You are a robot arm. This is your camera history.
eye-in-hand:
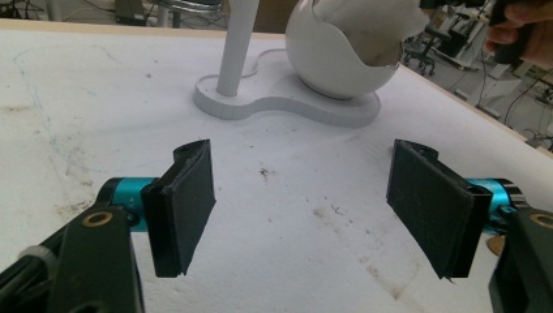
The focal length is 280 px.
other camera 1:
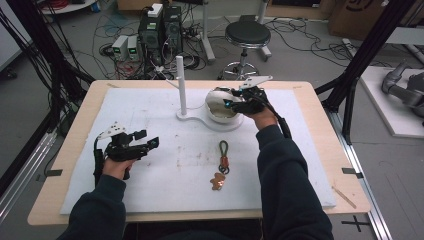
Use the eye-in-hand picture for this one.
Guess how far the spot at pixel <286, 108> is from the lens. ~301 mm
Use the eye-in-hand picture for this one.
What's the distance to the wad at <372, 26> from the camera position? ~276 mm
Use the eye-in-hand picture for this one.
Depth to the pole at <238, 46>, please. ~239 mm
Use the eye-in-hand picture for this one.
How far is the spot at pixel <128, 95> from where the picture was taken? ~238 mm
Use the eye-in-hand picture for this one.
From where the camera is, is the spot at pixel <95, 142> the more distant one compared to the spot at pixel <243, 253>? yes
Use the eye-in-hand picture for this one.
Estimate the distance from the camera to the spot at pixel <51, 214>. ~142 mm
